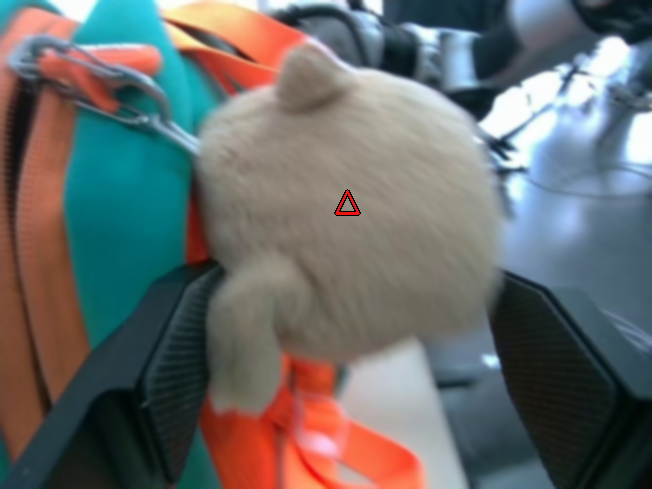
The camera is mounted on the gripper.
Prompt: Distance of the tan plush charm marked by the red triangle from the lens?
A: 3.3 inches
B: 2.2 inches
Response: A: 3.3 inches

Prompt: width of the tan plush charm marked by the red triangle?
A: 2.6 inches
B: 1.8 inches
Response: A: 2.6 inches

